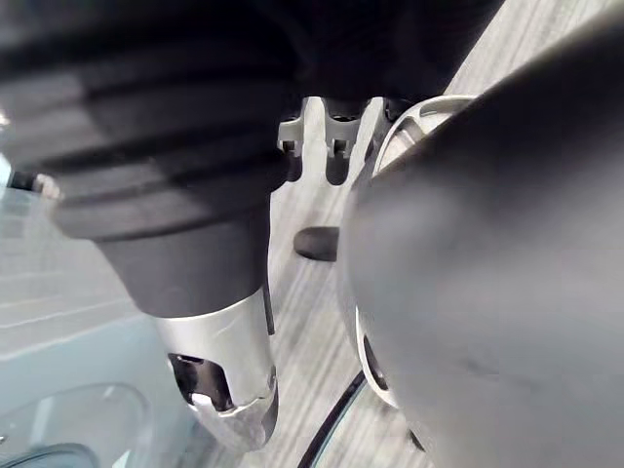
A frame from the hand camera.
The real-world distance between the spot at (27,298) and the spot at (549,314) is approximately 34.5 centimeters.
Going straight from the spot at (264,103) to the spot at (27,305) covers 30.3 centimeters.
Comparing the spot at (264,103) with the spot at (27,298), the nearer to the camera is the spot at (264,103).
